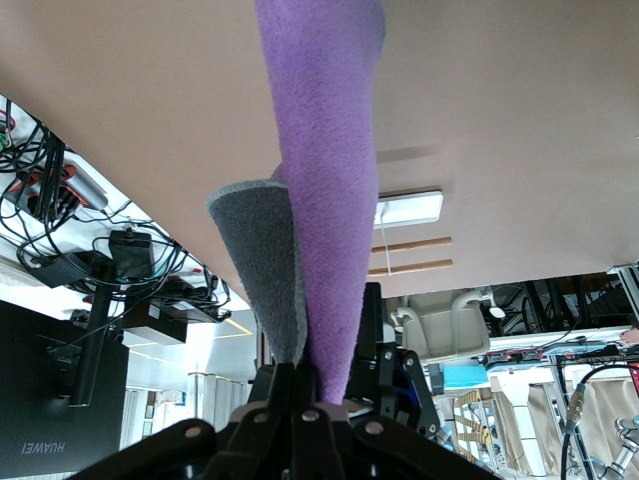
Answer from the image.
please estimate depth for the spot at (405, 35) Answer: 439 mm.
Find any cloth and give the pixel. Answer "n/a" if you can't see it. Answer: (329, 200)
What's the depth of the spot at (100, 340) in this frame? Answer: 940 mm.
